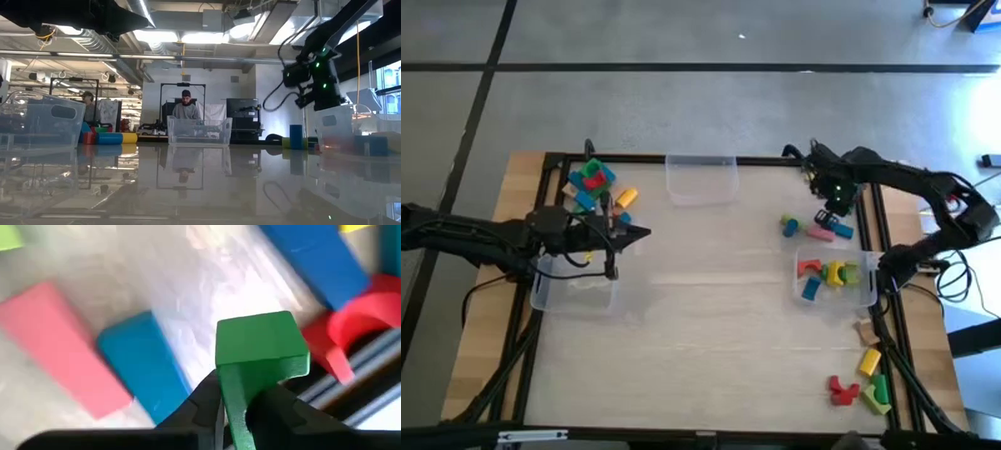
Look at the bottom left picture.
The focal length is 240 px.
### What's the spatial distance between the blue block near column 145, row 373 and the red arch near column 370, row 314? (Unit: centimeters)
approx 13.5 cm

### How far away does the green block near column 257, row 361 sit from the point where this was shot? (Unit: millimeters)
About 74 mm from the camera.

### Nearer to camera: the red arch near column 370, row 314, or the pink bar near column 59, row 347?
The pink bar is closer.

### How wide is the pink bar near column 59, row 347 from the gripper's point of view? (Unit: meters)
About 0.027 m, judging by the image.

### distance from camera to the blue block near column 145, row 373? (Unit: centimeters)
The blue block near column 145, row 373 sits about 12.6 cm away.

